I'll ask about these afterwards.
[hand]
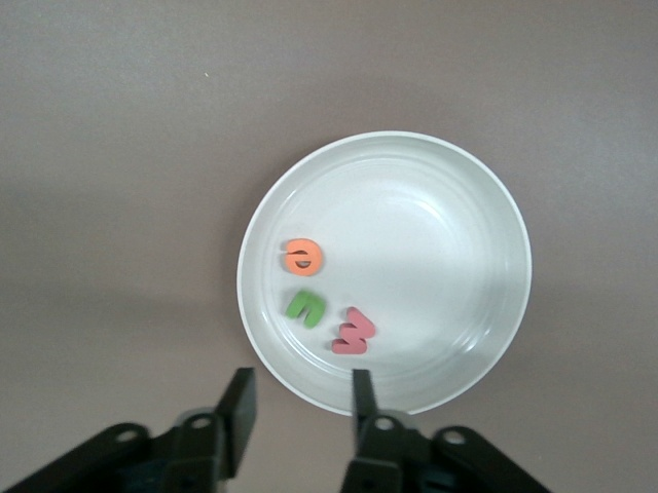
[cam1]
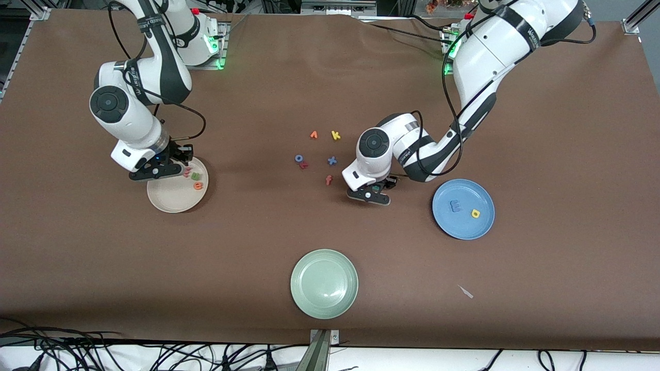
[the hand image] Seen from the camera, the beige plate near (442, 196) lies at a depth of 27.2cm.
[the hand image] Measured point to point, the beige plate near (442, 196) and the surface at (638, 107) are 15.5cm apart.
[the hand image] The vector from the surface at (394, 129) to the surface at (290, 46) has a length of 8.7cm.
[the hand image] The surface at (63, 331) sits 28.4cm from the camera.
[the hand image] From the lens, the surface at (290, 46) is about 25.7cm away.
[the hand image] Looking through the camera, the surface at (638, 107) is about 27.8cm away.
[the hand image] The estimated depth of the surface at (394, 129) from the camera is 27.1cm.
